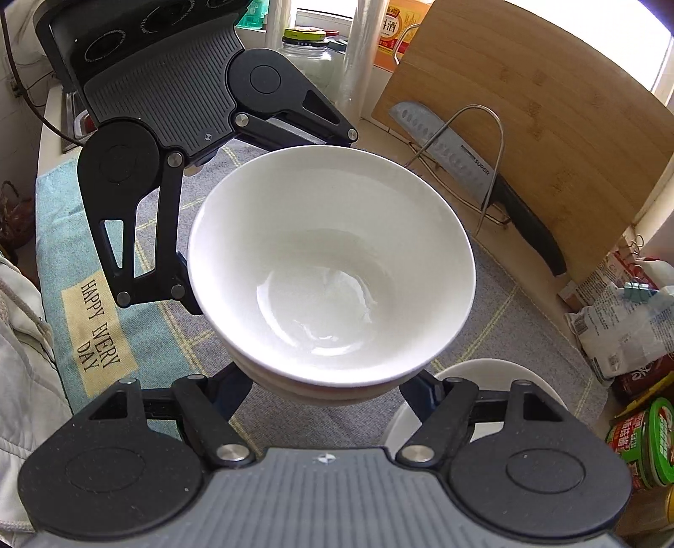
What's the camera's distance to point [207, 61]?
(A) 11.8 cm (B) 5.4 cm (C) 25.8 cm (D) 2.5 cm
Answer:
(A) 11.8 cm
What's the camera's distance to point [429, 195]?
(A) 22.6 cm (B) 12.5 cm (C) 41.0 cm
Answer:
(B) 12.5 cm
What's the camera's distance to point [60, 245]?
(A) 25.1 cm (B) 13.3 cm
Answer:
(A) 25.1 cm
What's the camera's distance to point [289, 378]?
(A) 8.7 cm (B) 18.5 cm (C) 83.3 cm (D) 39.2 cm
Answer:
(A) 8.7 cm
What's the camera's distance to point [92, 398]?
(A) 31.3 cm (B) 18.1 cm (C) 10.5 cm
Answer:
(B) 18.1 cm
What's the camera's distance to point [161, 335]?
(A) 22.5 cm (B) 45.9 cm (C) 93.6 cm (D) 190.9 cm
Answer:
(A) 22.5 cm
